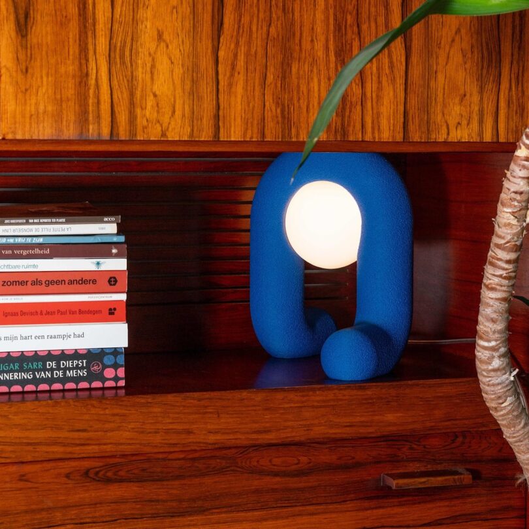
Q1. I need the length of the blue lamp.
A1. approx. 0.26m

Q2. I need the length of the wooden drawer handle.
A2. approx. 0.10m

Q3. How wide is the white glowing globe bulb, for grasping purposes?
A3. approx. 0.10m

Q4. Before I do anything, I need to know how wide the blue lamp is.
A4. approx. 0.18m

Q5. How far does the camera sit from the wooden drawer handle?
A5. approx. 1.21m

